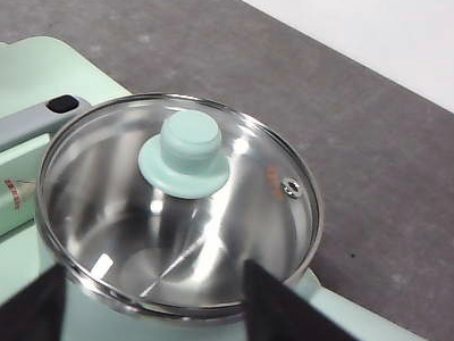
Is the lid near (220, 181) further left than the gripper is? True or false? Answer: False
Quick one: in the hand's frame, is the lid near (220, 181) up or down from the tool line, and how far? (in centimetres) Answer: Down: 3.7 centimetres
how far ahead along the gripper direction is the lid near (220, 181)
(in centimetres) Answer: 14.1 centimetres
